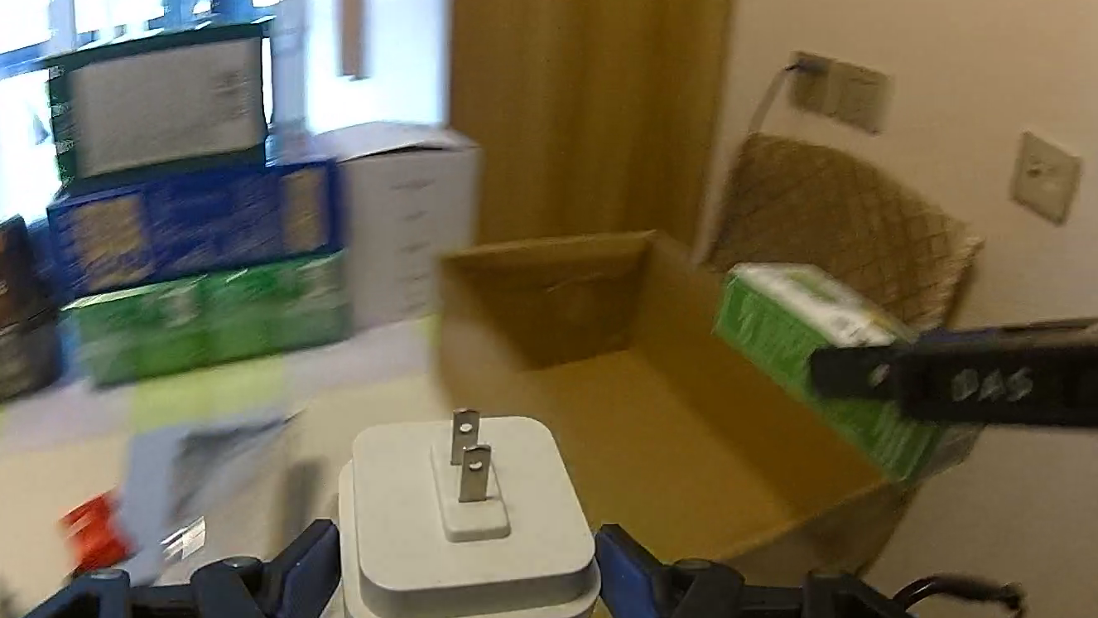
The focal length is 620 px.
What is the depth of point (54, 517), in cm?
39.5
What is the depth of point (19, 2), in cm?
102.0
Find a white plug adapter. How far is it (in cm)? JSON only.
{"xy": [465, 538], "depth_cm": 13.0}
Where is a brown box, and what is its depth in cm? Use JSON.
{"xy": [589, 333], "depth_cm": 58.3}
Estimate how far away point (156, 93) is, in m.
0.415
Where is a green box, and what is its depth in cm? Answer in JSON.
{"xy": [778, 311], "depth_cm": 20.6}
